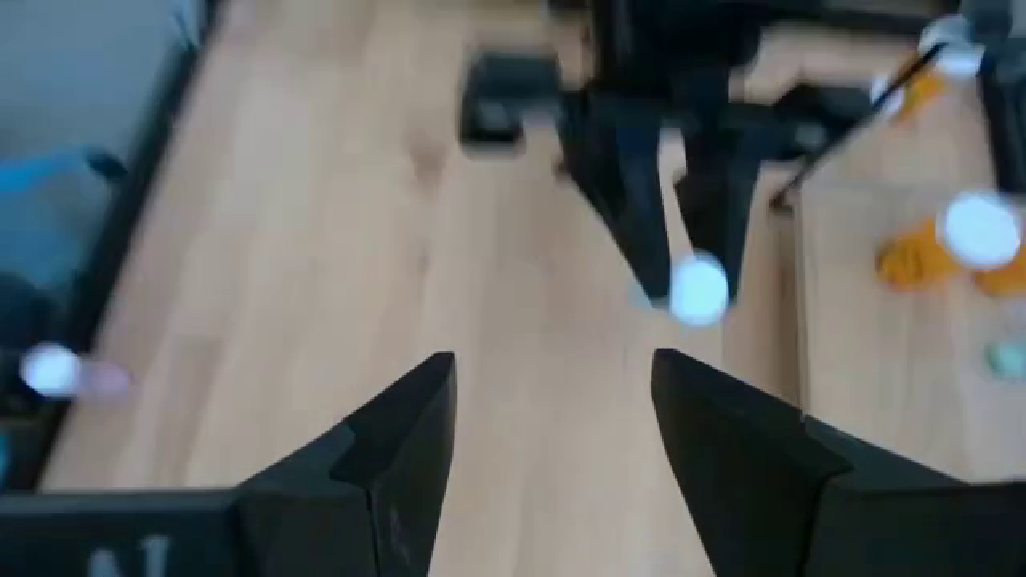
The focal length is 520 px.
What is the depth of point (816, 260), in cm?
37.5
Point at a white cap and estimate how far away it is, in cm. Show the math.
Location: (699, 295)
Edge pixels: (698, 252), (698, 326)
Size in pixels = 326 - 252 = 74 px
Actual size ≈ 3.1 cm
Distance = focal length × actual size / size in pixels = 520 × 3.1 / 74 = 21.8 cm
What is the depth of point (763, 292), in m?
0.413
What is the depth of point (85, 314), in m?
0.390
